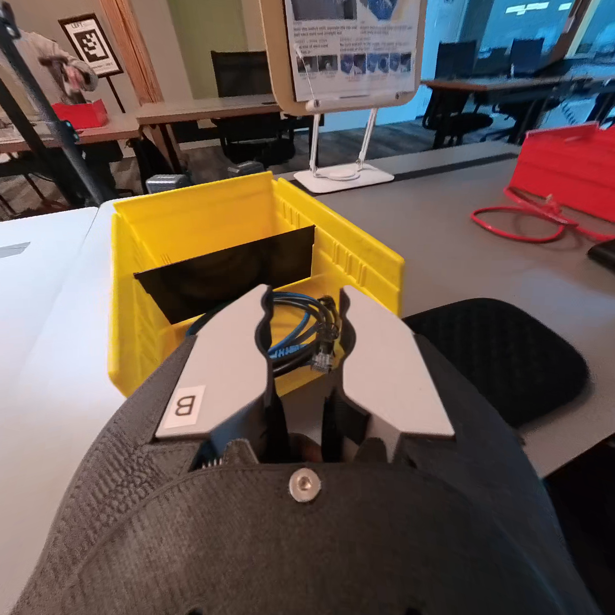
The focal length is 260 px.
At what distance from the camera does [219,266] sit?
0.281 metres

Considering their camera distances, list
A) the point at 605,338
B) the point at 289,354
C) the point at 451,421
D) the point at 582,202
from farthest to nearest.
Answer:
the point at 582,202, the point at 605,338, the point at 289,354, the point at 451,421

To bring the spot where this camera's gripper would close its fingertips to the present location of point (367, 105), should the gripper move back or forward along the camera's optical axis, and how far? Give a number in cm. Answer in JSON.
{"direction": "forward", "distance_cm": 40.7}

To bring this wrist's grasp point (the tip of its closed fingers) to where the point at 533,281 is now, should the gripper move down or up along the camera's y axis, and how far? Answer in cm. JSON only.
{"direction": "up", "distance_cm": 2.6}

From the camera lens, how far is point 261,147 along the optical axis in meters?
1.721

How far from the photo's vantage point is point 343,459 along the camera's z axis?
7.83 inches

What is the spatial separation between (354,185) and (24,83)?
639mm

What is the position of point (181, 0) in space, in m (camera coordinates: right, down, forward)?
(-1.862, -4.543, 3.822)

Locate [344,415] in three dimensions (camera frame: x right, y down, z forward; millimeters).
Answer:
(10, 31, 73)

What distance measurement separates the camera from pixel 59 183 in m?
1.154

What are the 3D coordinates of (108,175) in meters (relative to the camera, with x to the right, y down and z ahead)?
(-1.164, -0.772, 1.512)

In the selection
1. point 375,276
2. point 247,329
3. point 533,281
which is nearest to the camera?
point 247,329

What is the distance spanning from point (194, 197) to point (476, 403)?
39.0cm

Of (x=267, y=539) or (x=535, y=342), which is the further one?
(x=535, y=342)

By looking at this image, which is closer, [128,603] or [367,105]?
[128,603]

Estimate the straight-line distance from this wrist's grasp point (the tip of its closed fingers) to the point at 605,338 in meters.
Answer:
0.343

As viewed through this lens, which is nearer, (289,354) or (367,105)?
(289,354)

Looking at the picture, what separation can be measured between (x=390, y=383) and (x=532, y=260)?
1.449 feet

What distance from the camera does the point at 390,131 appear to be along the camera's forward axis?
426.0cm

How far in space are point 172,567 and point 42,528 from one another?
0.235m

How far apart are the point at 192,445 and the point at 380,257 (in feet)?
0.666

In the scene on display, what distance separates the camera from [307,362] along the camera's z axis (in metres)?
0.199

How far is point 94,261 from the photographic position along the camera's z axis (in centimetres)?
41.9

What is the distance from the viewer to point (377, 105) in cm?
56.2

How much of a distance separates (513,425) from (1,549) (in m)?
0.370

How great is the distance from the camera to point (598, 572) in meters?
0.183

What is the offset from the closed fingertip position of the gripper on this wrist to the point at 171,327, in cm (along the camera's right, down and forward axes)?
(-15.2, 3.2, 14.5)
